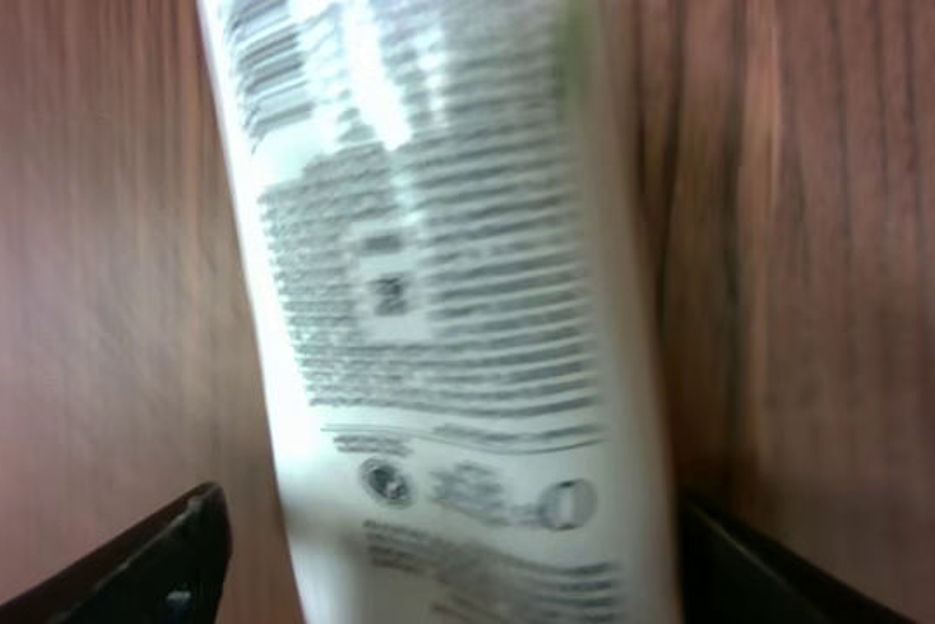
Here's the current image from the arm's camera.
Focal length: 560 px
How far sideways must you move the gripper to be aligned with the printed tube located at 445,297? Reply in plain English.
Answer: The lateral shift required before the jaws line up with the printed tube located at 445,297 is 0.1 cm right.
Teleop question: on the wrist feed, do I drive up or down to aim at the printed tube located at 445,297? Reply in plain English.
Answer: Aiming the end effector at the printed tube located at 445,297 requires, in the camera image, a move up.
